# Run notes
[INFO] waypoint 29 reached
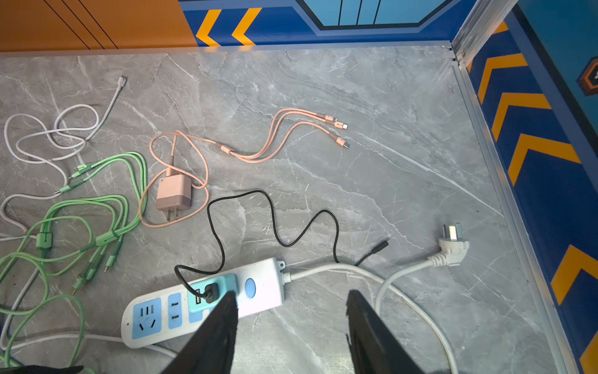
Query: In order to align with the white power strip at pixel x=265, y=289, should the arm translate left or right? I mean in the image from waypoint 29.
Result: Left
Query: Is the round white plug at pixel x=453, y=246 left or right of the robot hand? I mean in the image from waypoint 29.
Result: Right
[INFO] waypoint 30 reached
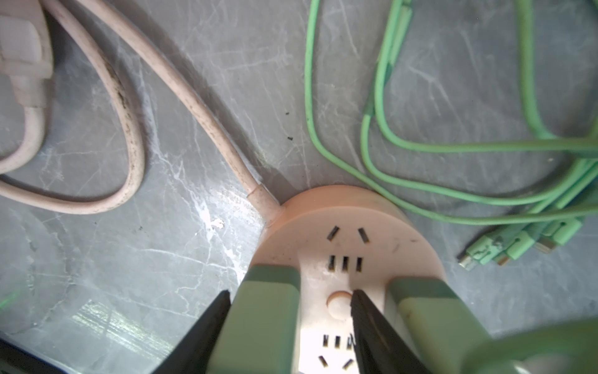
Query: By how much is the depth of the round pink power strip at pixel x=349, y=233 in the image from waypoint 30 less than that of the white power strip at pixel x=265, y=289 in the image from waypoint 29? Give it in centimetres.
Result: 15.6 cm
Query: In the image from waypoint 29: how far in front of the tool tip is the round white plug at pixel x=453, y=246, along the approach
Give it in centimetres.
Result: 13.8 cm
